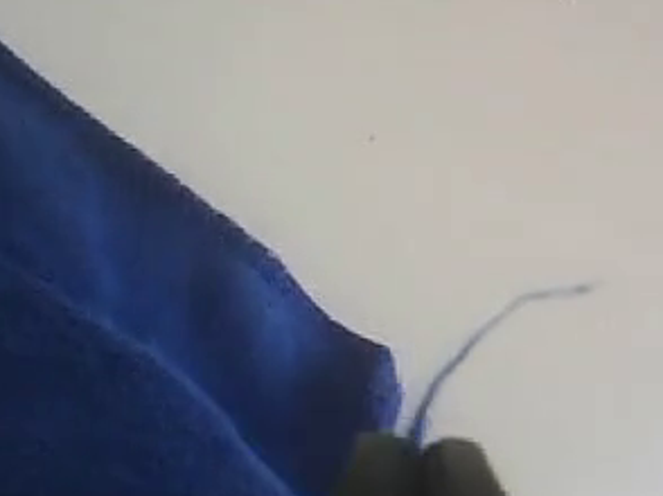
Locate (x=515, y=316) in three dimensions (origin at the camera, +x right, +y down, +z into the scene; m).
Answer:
(0.042, 0.016, 0.253)

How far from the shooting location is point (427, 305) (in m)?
0.247

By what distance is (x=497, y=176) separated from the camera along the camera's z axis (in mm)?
271

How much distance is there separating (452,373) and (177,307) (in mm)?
63

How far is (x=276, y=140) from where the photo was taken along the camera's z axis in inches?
9.96

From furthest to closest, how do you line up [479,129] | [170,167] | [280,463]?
[479,129] > [170,167] > [280,463]

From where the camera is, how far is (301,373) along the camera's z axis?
0.221m

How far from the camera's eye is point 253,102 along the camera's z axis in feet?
0.839

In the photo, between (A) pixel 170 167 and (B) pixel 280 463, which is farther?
(A) pixel 170 167

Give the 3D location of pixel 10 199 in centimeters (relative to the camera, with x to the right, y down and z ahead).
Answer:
(-6.0, -0.9, 21.4)

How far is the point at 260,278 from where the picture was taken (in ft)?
0.748

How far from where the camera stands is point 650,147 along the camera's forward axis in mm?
293

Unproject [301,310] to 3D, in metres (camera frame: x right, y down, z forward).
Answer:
(-0.006, 0.013, 0.230)

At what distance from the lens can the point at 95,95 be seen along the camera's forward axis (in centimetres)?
24.2

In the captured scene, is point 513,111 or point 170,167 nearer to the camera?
point 170,167

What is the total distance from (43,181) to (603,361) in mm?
130

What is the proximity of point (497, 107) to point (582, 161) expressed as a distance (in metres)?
0.026

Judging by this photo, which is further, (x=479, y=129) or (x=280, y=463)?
(x=479, y=129)

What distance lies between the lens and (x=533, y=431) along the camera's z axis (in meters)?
0.241

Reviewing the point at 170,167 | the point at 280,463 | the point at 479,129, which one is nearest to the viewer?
the point at 280,463

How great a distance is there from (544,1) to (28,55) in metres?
0.142

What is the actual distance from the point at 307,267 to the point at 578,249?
7.2cm

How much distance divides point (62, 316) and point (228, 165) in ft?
0.189
